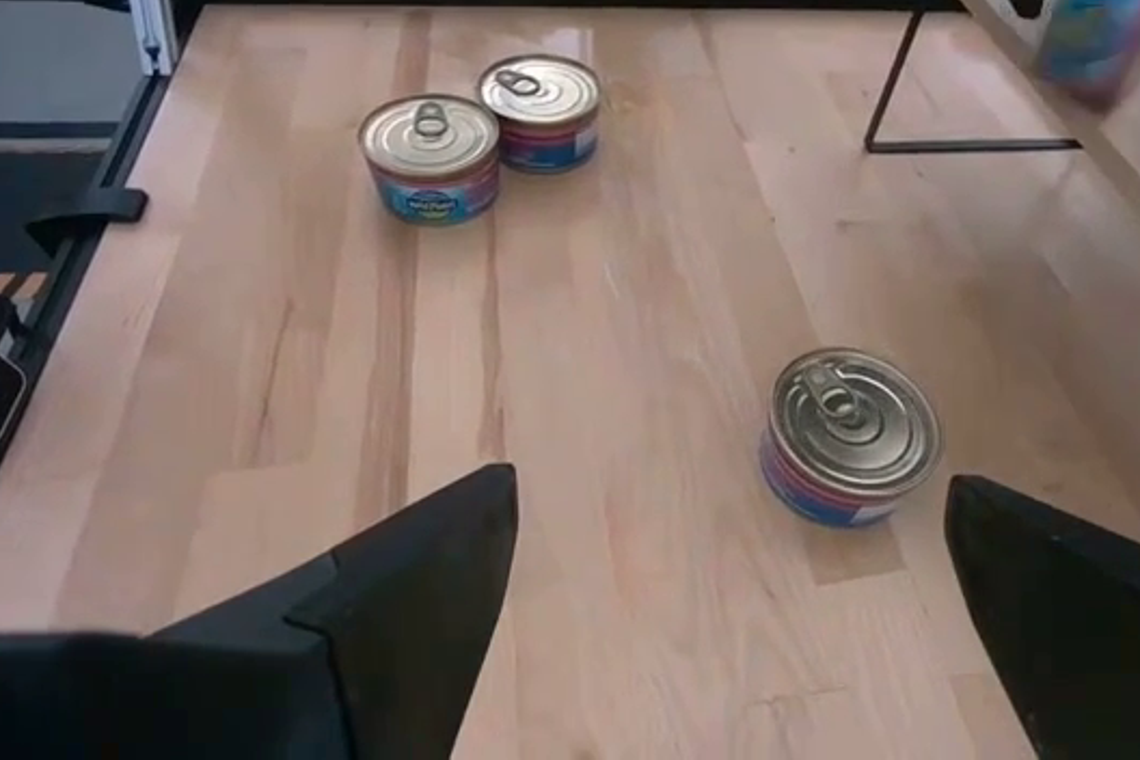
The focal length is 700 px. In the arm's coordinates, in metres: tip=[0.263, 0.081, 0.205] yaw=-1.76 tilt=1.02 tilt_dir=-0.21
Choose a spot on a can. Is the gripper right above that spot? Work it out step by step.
Can: at (851, 437)
Going straight down, the gripper lands at: (686, 750)
Error right in the picture ≈ 0.079 m
Error up in the picture ≈ 0.129 m
Picture right, in the arm's axes = (cos(yaw), sin(yaw)) = (cos(-1.76), sin(-1.76)) = (-0.188, -0.982)
Picture up, in the arm's axes = (-sin(yaw), cos(yaw)) = (0.982, -0.188)
Move = error right × picture right + error up × picture up = 0.079 × (-0.188, -0.982) + 0.129 × (0.982, -0.188) = (0.112, -0.102) m
New position = tip + move = (0.263, 0.081) + (0.112, -0.102) = (0.375, -0.021) m
Distance to move = √(0.112² + (-0.102)²) = 0.151 m
Lined up (within 0.02 m)? 0.151 ≥ 0.02, so no
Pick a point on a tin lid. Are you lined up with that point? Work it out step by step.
Tin lid: at (428, 134)
Going straight down, the gripper lands at: (686, 750)
Error right in the picture ≈ -0.162 m
Error up in the picture ≈ 0.337 m
Picture right, in the arm's axes = (cos(yaw), sin(yaw)) = (cos(-1.76), sin(-1.76)) = (-0.188, -0.982)
Picture up, in the arm's axes = (-sin(yaw), cos(yaw)) = (0.982, -0.188)
Move = error right × picture right + error up × picture up = -0.162 × (-0.188, -0.982) + 0.337 × (0.982, -0.188) = (0.361, 0.096) m
New position = tip + move = (0.263, 0.081) + (0.361, 0.096) = (0.624, 0.177) m
Distance to move = √(0.361² + 0.096²) = 0.374 m
Lined up (within 0.02 m)? 0.374 ≥ 0.02, so no
